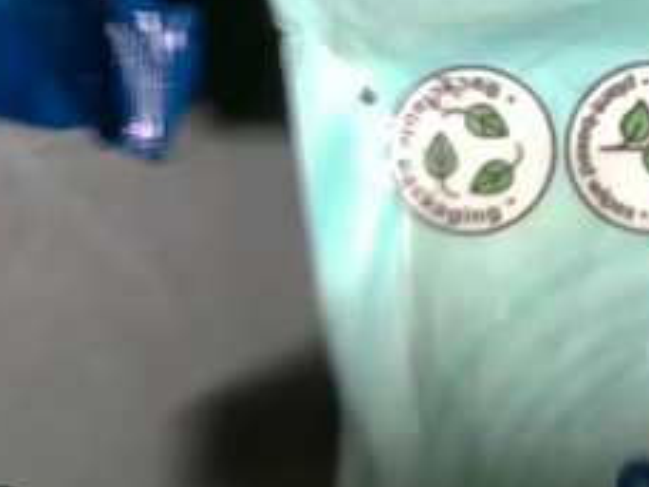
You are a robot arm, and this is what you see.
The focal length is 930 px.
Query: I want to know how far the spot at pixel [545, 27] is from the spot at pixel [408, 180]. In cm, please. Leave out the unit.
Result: 1.8
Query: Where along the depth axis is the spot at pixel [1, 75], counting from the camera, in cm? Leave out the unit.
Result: 9.2
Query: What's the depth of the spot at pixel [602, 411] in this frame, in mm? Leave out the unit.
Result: 80
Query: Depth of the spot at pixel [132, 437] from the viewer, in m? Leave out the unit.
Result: 0.116
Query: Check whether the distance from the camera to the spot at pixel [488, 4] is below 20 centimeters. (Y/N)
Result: Y
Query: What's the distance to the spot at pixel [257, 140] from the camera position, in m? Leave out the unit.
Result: 0.105
